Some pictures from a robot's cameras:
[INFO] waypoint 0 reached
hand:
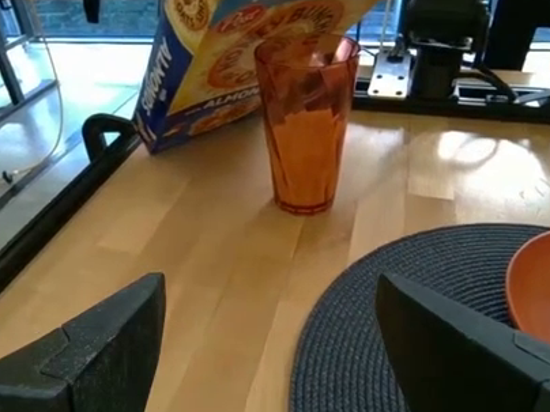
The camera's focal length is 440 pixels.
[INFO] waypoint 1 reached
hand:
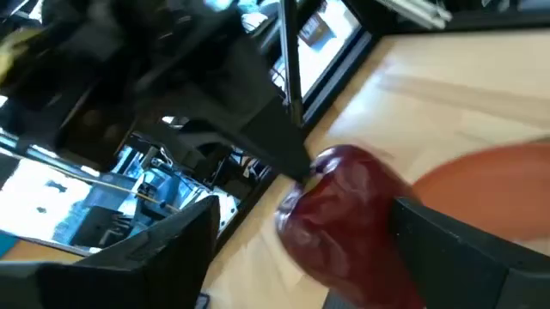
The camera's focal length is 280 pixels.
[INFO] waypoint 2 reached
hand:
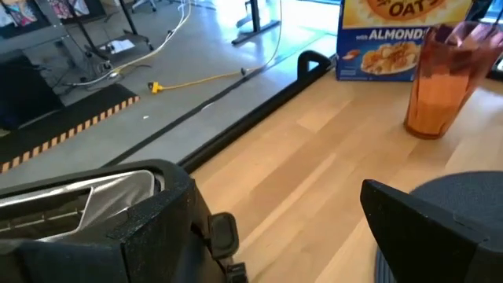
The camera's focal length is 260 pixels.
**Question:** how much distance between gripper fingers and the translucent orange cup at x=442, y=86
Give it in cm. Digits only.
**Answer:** 35.3

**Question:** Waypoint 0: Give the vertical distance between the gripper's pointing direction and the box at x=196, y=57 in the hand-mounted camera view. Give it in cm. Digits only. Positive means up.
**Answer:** +5.1

